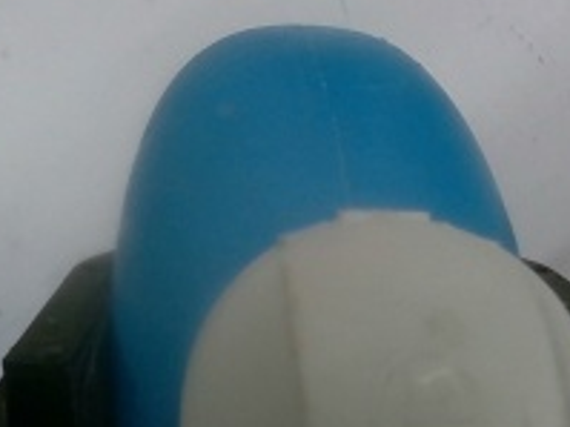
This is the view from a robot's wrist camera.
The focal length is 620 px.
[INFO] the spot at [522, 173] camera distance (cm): 44
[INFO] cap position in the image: [385, 405]
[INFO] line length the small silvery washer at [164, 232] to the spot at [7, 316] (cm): No small silvery washer in view.
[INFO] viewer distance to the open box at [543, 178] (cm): Not in frame.
